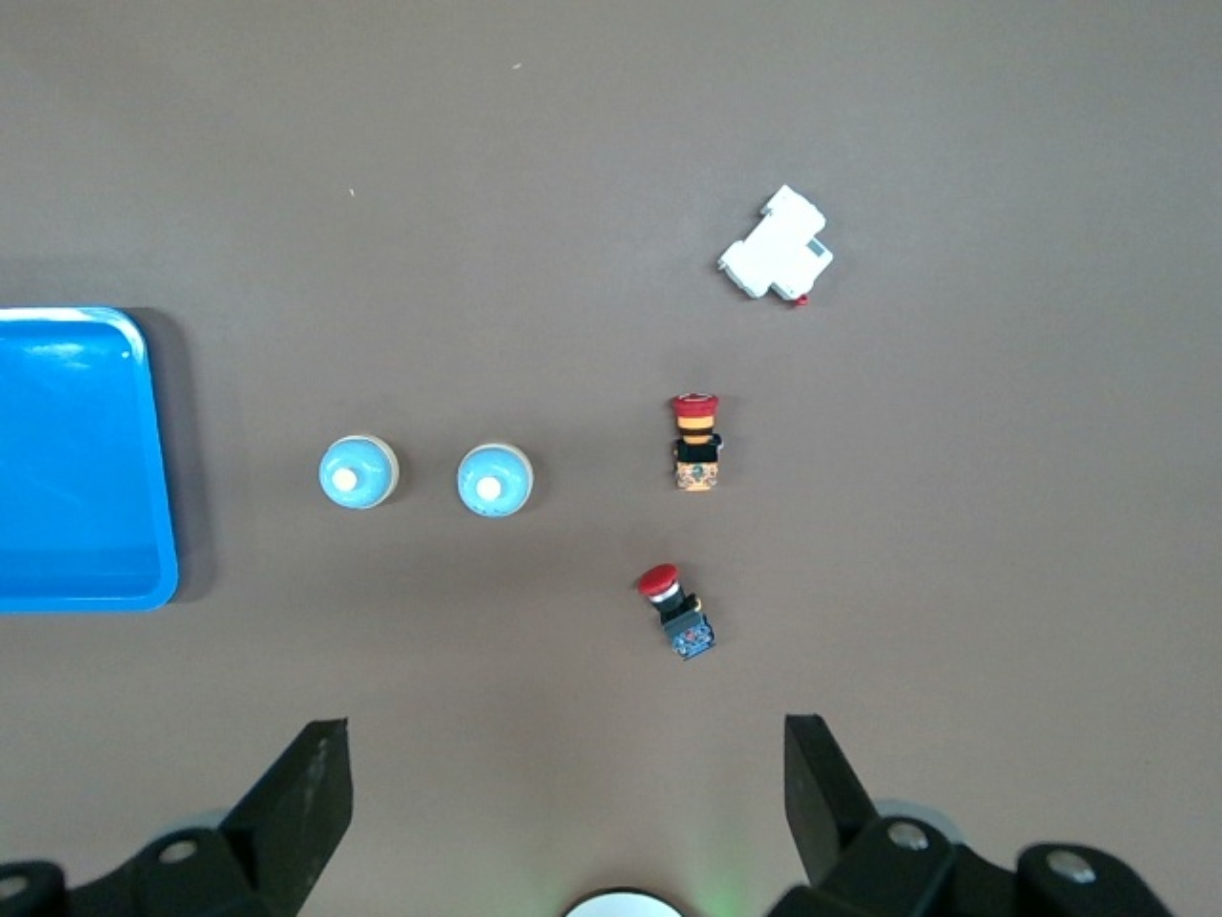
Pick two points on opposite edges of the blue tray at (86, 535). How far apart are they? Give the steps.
True size ≈ 26.3 cm
Opposite edges: (88, 308), (88, 610)
Size in pixels = 610 − 308 = 302 px
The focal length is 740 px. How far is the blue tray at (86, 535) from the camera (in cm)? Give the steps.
Depth = focal length × true size ÷ size in pixels = 740 × 26.3 ÷ 302 = 64.4 cm
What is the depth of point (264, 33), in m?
0.584
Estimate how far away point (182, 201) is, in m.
0.611
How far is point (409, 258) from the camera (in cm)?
61.3
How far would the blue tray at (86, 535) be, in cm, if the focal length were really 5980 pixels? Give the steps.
Depth = focal length × true size ÷ size in pixels = 5980 × 26.3 ÷ 302 = 520.8 cm
